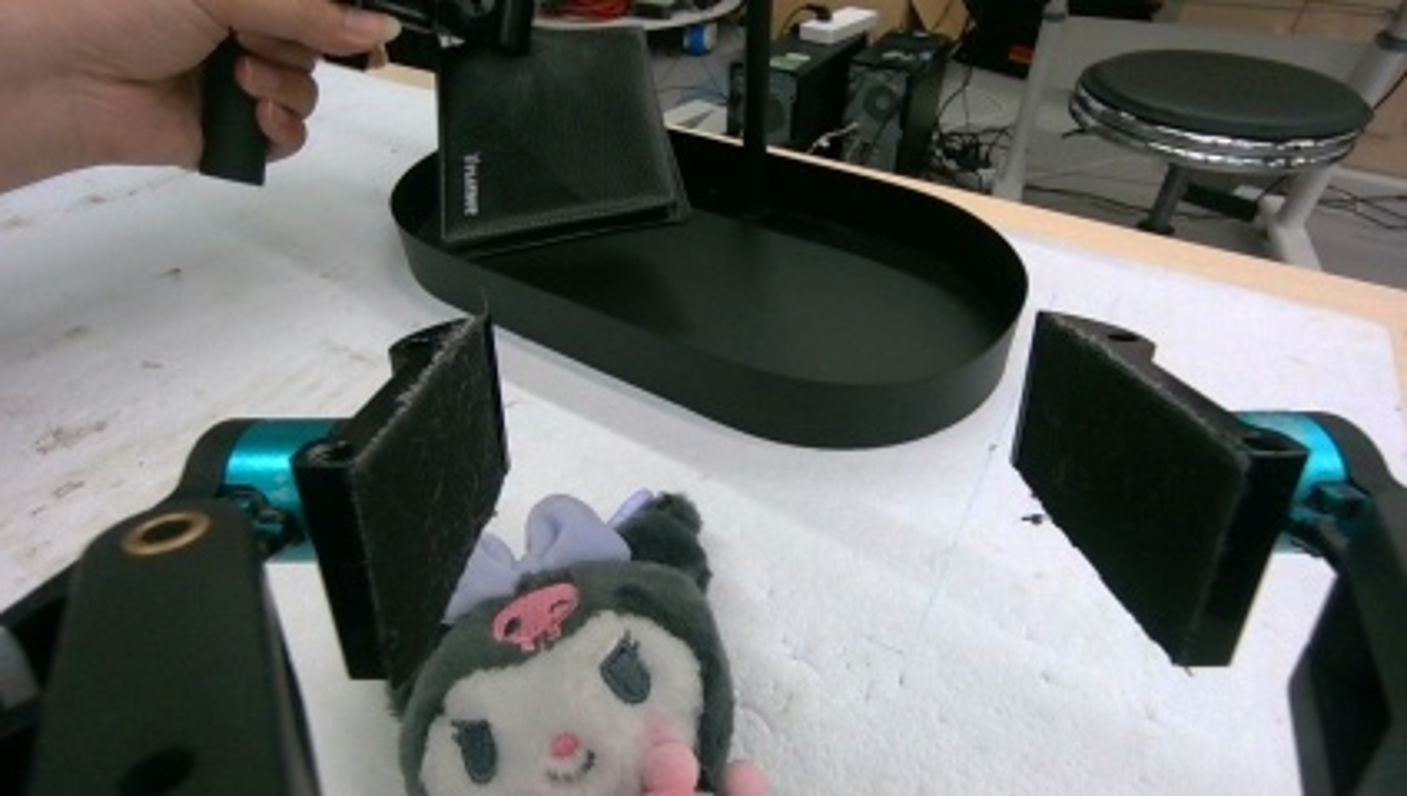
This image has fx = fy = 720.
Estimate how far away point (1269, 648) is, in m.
0.192
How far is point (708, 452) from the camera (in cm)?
25.0
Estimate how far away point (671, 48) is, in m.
2.806
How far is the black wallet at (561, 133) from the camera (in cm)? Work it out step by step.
Real size ~ 9.4 cm
Endpoints: (441, 154), (660, 116)
Size in the image = sqrt((660 - 441)**2 + (154 - 116)**2) = 222 px
Distance = focal length * real size / size in the image = 720 * 9.4 / 222 = 30.5 cm
